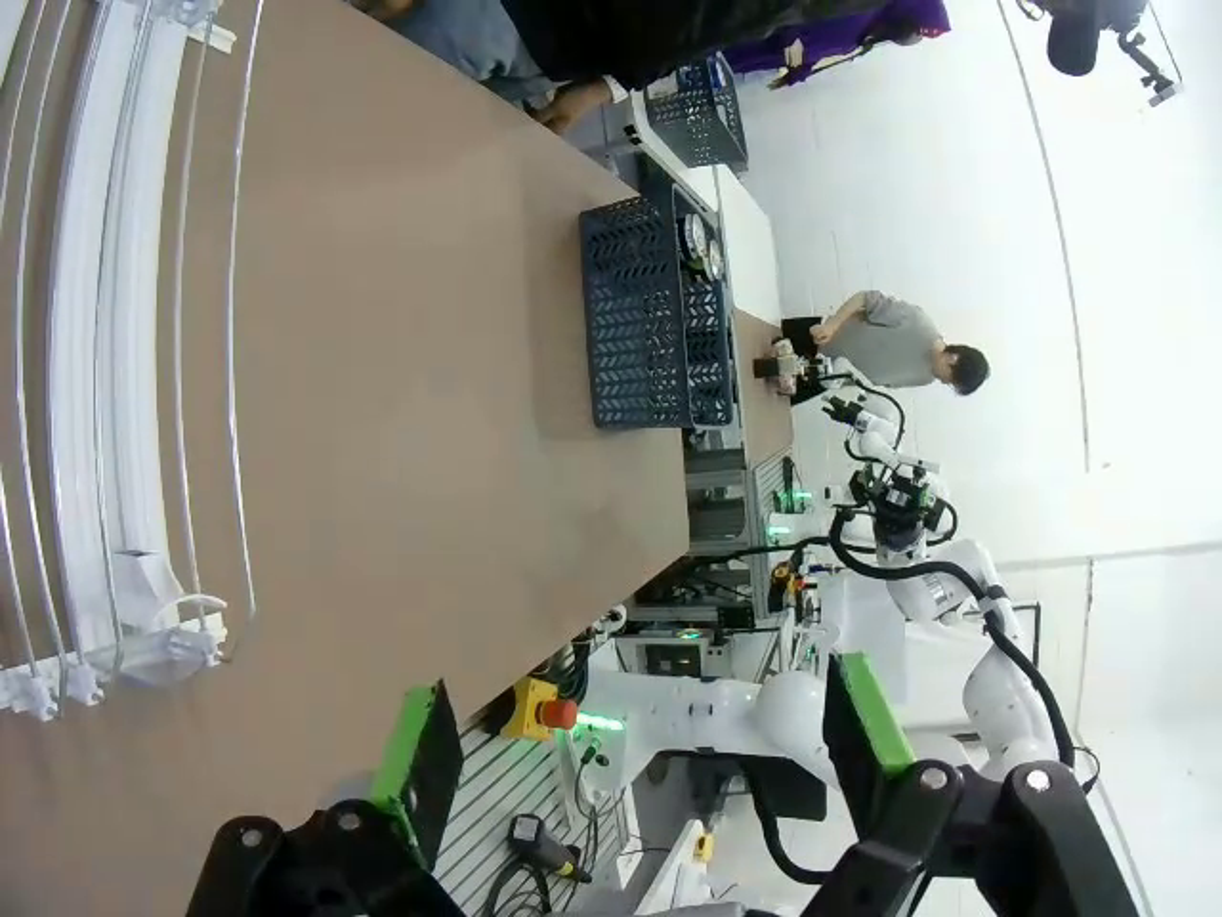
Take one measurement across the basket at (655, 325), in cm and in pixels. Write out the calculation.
Actual size ≈ 27.4 cm
Opposite edges: (650, 202), (663, 427)
Size in pixels = sqrt((663 - 650)^2 + (427 - 202)^2) = 225 px
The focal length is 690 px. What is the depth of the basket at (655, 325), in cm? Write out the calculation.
Depth = focal length * actual size / size in pixels = 690 * 27.4 / 225 = 84.0 cm
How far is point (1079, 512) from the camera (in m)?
3.409
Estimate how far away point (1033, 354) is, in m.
3.480
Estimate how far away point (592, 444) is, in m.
0.837
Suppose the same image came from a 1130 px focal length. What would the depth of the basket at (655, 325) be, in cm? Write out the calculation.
Depth = focal length * actual size / size in pixels = 1130 * 27.4 / 225 = 137.6 cm
